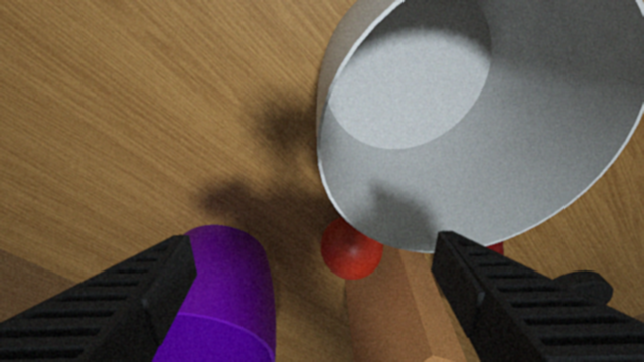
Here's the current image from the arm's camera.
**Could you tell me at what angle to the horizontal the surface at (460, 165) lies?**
86°

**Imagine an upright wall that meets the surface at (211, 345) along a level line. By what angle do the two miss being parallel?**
9°

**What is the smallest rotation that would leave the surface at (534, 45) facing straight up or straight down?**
86°

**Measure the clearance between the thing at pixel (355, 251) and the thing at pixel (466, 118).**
0.068 metres

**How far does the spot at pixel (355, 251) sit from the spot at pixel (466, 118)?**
0.158 metres

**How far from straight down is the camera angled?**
34°

